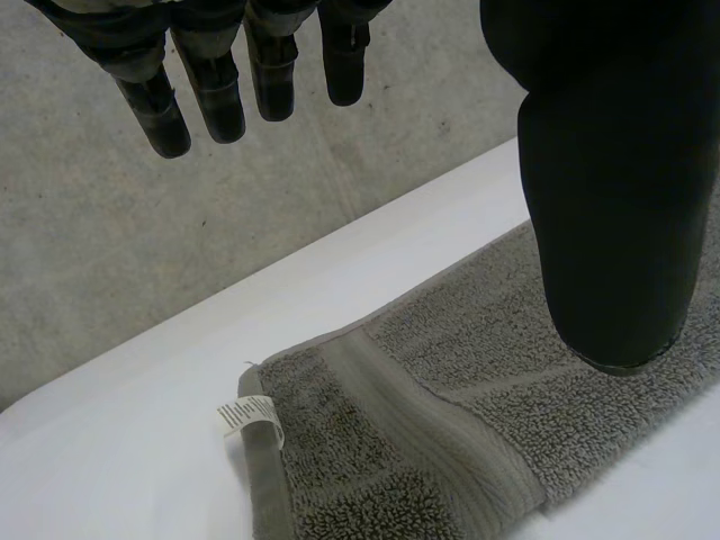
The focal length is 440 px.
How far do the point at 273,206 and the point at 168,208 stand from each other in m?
0.148

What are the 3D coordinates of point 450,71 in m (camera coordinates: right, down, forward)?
(0.148, -0.336, 0.730)

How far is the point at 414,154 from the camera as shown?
0.736 m

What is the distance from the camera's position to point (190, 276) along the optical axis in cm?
64.2

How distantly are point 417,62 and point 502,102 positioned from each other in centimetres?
17.9

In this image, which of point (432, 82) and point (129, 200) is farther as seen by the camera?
point (432, 82)

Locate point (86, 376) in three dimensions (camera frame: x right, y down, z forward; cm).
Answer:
(-35.2, 13.1, 56.1)

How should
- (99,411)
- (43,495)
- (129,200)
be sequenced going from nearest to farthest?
(43,495)
(99,411)
(129,200)

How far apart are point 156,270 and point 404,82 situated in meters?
0.475

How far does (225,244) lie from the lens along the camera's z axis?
651 millimetres

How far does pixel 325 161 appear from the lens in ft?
2.239

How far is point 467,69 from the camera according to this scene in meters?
0.740

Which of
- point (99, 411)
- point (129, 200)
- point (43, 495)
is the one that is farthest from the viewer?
point (129, 200)

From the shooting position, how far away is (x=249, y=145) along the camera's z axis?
2.086 feet

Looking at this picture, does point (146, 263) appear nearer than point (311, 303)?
No

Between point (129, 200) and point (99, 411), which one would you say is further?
point (129, 200)

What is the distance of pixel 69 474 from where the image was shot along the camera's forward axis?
35.9 cm

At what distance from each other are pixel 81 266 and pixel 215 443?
40.7cm

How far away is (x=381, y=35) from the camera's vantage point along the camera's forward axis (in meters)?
0.675

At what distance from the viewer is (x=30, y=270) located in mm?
566

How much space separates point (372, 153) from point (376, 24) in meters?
0.191

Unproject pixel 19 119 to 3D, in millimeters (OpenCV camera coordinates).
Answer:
(-413, -186, 530)

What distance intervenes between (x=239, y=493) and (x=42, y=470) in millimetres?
245
